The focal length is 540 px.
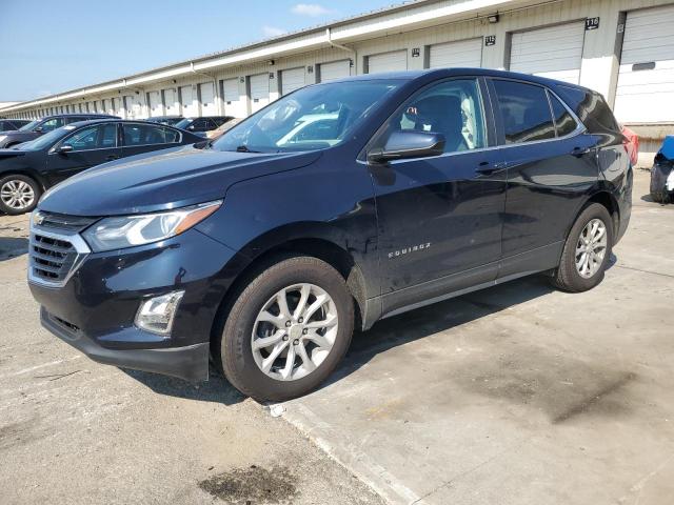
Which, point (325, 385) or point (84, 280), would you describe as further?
point (325, 385)

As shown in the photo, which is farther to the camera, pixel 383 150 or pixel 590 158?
pixel 590 158

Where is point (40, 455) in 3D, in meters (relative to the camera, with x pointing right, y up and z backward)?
(-1.42, -0.97, -2.58)

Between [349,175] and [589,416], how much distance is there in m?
1.80

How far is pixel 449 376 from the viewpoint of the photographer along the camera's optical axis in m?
3.25

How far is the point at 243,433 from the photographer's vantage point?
8.89 ft

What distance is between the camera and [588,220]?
14.6ft

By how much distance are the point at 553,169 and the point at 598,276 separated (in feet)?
4.39

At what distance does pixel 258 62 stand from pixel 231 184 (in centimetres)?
2331

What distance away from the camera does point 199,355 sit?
103 inches

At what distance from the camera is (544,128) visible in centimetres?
413

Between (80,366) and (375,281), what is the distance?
2.00 metres

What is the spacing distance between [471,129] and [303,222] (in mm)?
1535

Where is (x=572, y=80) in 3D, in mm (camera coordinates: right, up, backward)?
(5696, 4167, -13008)

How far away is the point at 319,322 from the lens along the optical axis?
2967 mm

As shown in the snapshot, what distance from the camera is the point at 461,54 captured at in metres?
15.5

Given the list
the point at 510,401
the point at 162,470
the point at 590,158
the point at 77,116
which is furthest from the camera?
the point at 77,116

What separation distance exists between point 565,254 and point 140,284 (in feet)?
11.1

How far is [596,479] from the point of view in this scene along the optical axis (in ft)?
7.62

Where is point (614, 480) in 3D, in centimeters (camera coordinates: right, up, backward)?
(120, -98, -232)

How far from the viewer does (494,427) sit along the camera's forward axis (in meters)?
2.71

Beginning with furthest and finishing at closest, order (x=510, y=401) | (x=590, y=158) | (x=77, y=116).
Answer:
1. (x=77, y=116)
2. (x=590, y=158)
3. (x=510, y=401)

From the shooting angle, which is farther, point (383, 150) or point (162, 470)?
point (383, 150)
